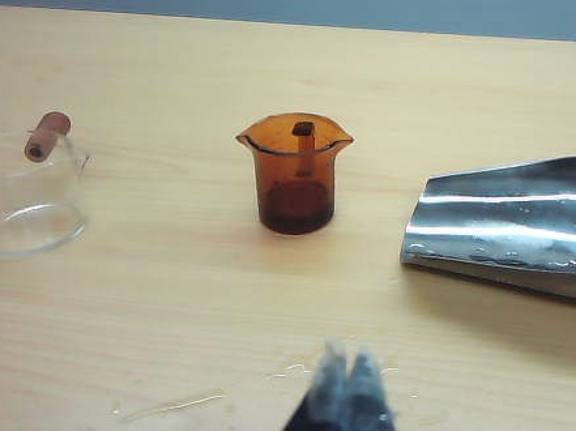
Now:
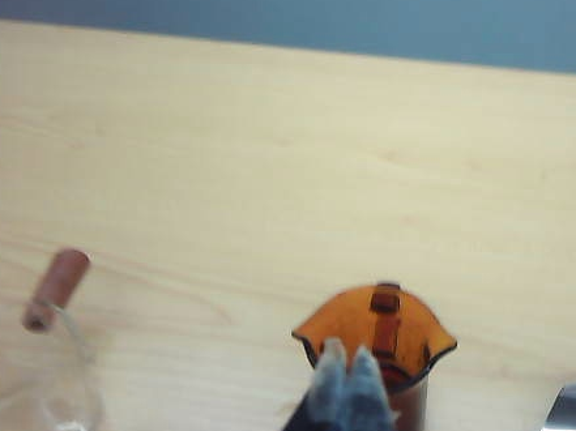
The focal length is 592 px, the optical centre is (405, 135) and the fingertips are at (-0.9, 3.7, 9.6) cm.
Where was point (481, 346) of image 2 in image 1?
[377, 177]
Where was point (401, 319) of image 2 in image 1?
[315, 136]
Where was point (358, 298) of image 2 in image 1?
[284, 123]
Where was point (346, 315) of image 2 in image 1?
[276, 135]
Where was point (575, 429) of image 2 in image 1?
[440, 196]
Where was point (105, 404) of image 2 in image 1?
[89, 214]
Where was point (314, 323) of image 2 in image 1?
[253, 131]
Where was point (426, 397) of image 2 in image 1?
[334, 177]
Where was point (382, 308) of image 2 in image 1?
[301, 131]
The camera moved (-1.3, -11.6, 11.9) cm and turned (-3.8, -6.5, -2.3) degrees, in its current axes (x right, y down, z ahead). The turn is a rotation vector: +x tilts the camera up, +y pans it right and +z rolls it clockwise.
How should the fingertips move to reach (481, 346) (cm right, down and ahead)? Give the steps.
Same point in image 1: (377, 177)
Lens distortion: small
Corrected for the turn = (377, 177) rotated by (3.8, 6.5, 2.3) degrees = (443, 138)
Shift in y = 138 - 346 = -208 px
Pixels from centre = 138 - 135 = 3 px
Depth = (focal length * move down - pixels from centre * move ahead) / shift = (592 * (-11.6) - 3 * 11.9) / (-208) = (-6867.2 - 35.7) / (-208) = -6902.9 / (-208) = 33.2 cm
Right of the camera = (x - centre x) * depth / focal length = (481 - 405) * 33.2 / 592 = 4.3 cm
Down from the camera = (y - centre y) * depth / focal length = (346 - 135) * 33.2 / 592 = 11.8 cm
From the fingertips = (right, down, depth) - fingertips = (4.3, 11.8, 33.2) - (-0.9, 3.7, 9.6) = (5.2, 8.1, 23.6) cm
Would the fingertips close on that exact spot? no
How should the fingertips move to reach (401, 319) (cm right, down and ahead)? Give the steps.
Same point in image 1: (315, 136)
Lens distortion: small
Corrected for the turn = (315, 136) rotated by (3.8, 6.5, 2.3) degrees = (384, 95)
Shift in y = 95 - 319 = -224 px
Pixels from centre = 95 - 135 = -40 px
Depth = (focal length * move down - pixels from centre * move ahead) / shift = (592 * (-11.6) - (-40) * 11.9) / (-224) = (-6867.2 - (-476)) / (-224) = -6391.2 / (-224) = 28.5 cm
Right of the camera = (x - centre x) * depth / focal length = (401 - 405) * 28.5 / 592 = -0.2 cm
Down from the camera = (y - centre y) * depth / focal length = (319 - 135) * 28.5 / 592 = 8.9 cm
From the fingertips = (right, down, depth) - fingertips = (-0.2, 8.9, 28.5) - (-0.9, 3.7, 9.6) = (0.7, 5.2, 18.9) cm
Would the fingertips close on that exact spot? no
